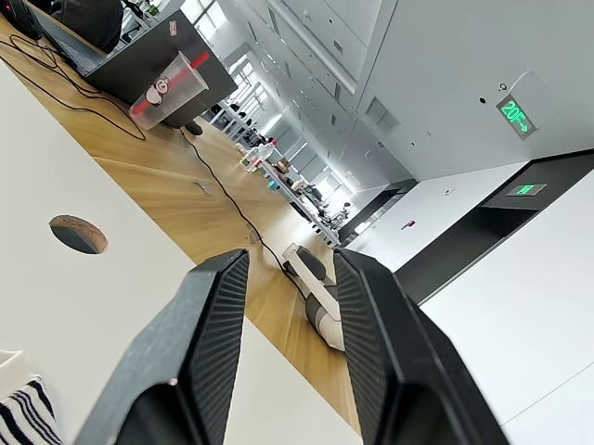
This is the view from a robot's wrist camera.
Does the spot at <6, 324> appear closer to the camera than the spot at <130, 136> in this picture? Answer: Yes
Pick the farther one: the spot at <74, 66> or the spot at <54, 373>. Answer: That would be the spot at <74, 66>.
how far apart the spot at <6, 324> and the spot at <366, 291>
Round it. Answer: Roughly 22 centimetres in a straight line.
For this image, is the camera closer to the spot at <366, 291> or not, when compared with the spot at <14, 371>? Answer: Yes
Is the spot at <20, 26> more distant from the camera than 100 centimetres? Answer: No
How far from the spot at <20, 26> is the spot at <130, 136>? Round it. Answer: That's roughly 30 centimetres.
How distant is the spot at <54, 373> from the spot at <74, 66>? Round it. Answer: Roughly 69 centimetres in a straight line.
